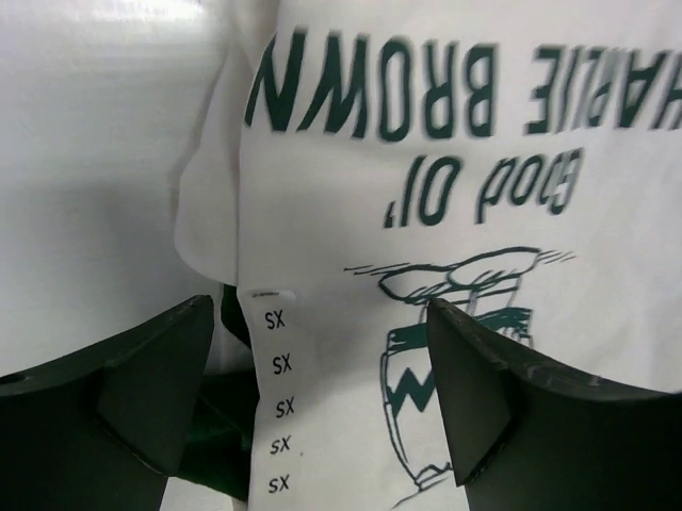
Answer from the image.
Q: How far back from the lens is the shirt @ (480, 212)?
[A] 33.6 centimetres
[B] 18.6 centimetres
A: B
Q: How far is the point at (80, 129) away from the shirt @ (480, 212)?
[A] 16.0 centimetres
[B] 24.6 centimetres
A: A
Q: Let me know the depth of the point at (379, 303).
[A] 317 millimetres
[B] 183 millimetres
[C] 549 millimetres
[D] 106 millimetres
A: B
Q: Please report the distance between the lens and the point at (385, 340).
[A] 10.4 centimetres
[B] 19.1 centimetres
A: B
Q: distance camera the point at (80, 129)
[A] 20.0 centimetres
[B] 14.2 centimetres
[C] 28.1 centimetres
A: B
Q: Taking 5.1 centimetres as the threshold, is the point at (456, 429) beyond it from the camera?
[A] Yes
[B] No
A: A
